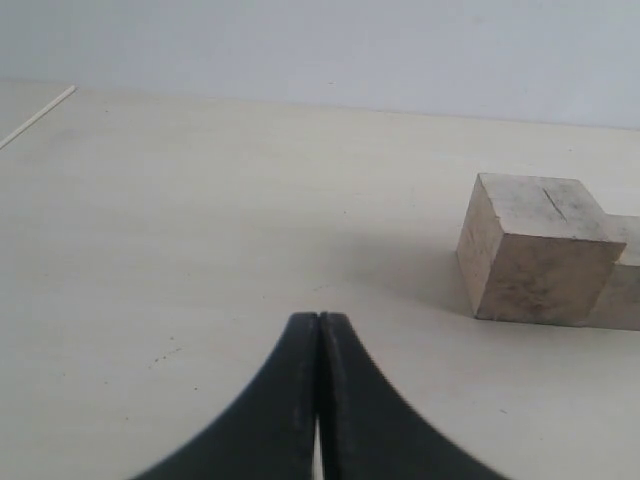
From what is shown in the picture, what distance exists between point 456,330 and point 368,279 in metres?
0.08

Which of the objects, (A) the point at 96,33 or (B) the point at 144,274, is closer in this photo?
(B) the point at 144,274

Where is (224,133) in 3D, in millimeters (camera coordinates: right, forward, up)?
(-113, 595, 102)

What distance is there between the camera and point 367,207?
1.553 feet

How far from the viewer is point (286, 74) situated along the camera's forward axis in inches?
25.82

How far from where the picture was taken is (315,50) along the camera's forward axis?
0.64m

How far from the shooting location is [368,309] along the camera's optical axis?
0.36 m

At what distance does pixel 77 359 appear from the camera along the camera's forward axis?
0.32m

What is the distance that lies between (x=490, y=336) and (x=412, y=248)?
103 mm

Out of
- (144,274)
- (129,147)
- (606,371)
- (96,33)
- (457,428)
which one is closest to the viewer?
(457,428)

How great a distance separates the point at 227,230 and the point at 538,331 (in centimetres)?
25.9

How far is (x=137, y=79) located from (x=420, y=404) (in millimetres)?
581

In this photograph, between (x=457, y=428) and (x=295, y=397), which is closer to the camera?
(x=295, y=397)

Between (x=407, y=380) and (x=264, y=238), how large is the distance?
0.18 m

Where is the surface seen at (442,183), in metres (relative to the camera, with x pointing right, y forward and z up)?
(0.131, 0.519, 0.036)

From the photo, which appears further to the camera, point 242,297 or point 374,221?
point 374,221

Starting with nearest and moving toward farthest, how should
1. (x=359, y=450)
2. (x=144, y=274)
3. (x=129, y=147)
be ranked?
(x=359, y=450), (x=144, y=274), (x=129, y=147)

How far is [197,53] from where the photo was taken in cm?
65.6

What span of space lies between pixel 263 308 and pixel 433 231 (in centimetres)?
17.4

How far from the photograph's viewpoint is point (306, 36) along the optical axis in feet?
2.06

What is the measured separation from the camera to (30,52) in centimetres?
68.3

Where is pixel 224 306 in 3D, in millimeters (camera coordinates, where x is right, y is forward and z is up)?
(-69, 361, -65)

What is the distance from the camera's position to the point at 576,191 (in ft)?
1.17
